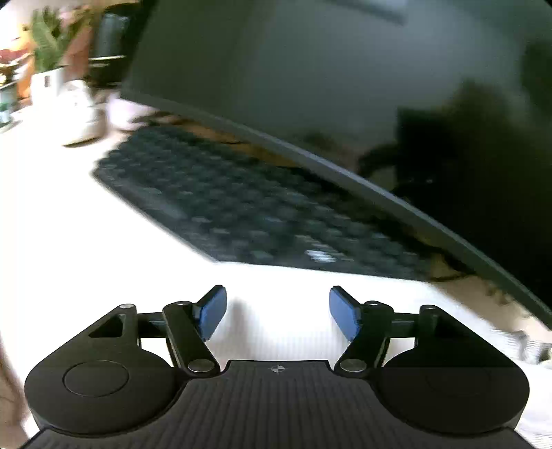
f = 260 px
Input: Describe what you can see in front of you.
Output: Your two black gripper fingers reach over a white desk with a computer keyboard below a large dark screen, and a plant and some blurry items stand in the background.
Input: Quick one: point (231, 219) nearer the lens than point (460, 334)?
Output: Nope.
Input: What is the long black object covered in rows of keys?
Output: A computer keyboard
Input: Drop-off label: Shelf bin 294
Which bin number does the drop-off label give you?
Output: Bin 294
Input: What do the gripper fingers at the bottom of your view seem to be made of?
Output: They seem to be made of black plastic.
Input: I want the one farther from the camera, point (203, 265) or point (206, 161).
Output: point (206, 161)
